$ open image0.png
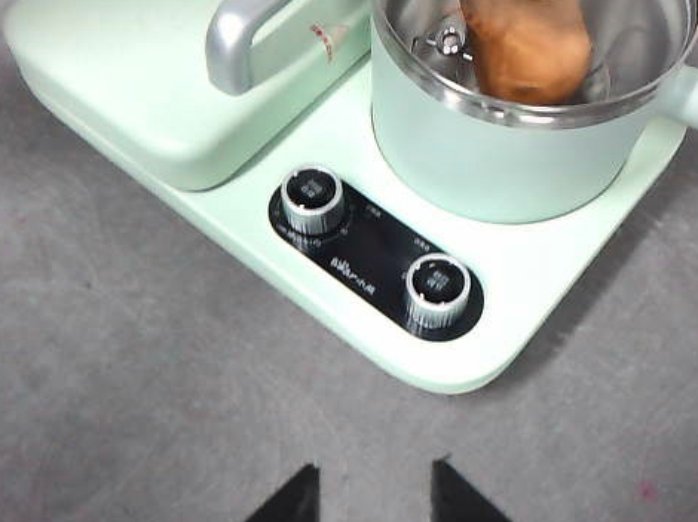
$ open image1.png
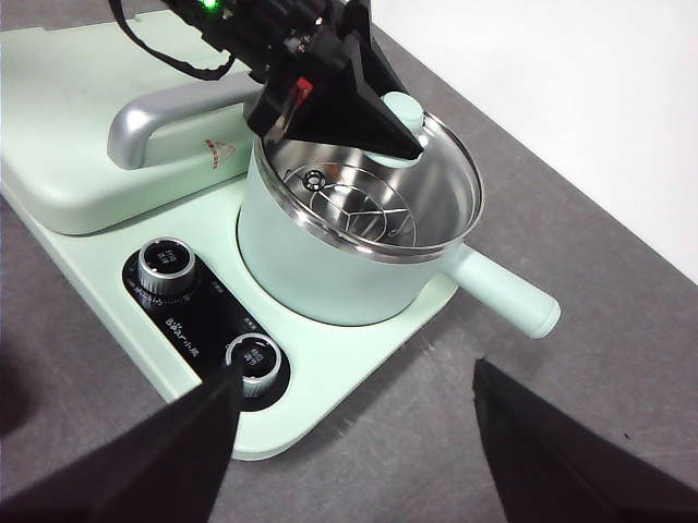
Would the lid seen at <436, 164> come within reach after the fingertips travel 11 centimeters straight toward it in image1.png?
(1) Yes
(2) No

2

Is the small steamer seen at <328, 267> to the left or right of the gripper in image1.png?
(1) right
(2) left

2

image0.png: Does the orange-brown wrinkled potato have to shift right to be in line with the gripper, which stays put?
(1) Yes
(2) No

2

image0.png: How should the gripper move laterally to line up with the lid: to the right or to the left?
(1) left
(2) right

1

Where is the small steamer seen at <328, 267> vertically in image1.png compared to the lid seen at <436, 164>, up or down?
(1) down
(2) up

1

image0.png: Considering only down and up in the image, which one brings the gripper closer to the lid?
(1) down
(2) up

2

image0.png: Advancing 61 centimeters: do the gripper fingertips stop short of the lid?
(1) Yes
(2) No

2

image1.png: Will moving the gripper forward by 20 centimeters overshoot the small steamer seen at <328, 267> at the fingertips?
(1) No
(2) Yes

2

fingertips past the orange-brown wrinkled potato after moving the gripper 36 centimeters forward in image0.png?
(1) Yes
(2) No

1

